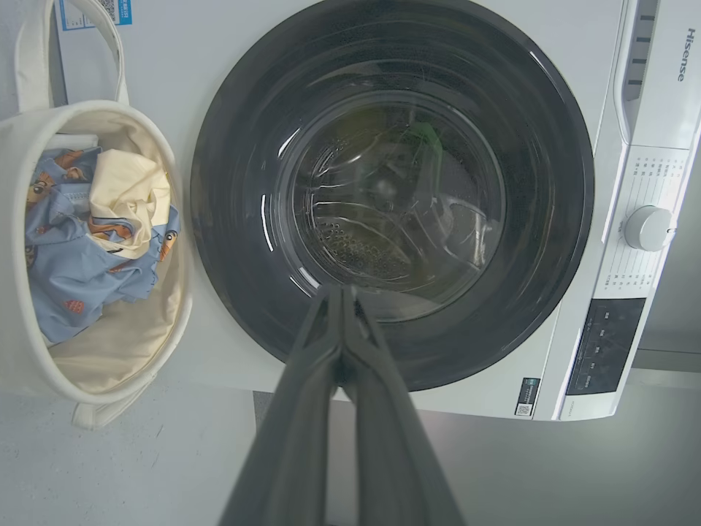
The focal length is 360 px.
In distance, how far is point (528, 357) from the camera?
57.7 cm

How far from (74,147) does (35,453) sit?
493 mm

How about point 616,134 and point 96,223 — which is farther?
point 616,134

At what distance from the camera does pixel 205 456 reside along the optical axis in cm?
110.4

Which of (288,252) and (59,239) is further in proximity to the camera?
(288,252)

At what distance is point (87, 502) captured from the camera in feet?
2.110

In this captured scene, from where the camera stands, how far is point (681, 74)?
0.424 metres

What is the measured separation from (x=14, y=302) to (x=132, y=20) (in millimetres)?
374

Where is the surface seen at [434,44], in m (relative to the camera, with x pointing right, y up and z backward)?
(0.093, 0.243, -0.388)

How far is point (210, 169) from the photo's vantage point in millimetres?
434

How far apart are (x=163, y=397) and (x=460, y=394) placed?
0.706m

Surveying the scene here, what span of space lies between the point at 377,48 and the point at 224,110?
0.632 feet

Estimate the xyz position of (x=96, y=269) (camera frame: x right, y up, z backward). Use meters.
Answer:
(-0.220, -0.006, -0.307)

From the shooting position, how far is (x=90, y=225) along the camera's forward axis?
31.3cm

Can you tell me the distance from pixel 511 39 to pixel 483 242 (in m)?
0.244

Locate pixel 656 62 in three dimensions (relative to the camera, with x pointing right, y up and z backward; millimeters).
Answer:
(381, 250, -418)

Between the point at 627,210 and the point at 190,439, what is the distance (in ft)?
3.739

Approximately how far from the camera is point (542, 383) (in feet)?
1.959

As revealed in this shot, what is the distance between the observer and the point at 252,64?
398mm

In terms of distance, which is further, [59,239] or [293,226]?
[293,226]

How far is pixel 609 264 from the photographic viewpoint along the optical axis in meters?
0.517
